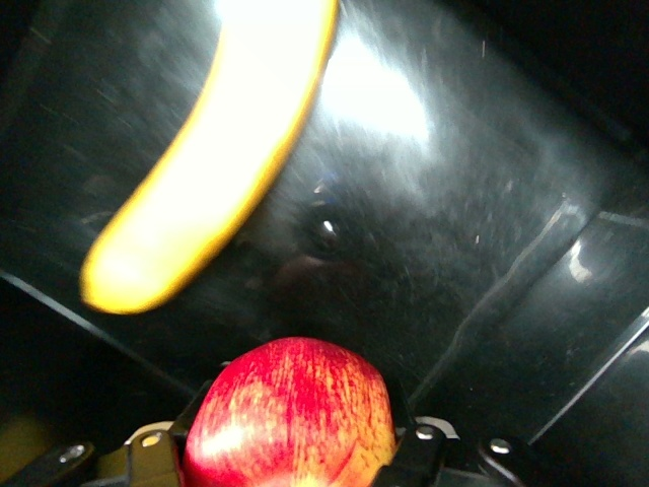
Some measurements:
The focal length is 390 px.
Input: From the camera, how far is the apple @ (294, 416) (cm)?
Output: 10.7 centimetres
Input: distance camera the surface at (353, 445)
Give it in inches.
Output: 4.1 inches
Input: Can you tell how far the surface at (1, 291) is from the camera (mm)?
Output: 185 millimetres
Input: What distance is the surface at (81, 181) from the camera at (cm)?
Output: 17.9 centimetres
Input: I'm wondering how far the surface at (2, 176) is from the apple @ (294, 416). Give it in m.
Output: 0.177 metres
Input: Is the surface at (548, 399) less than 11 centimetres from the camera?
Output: no
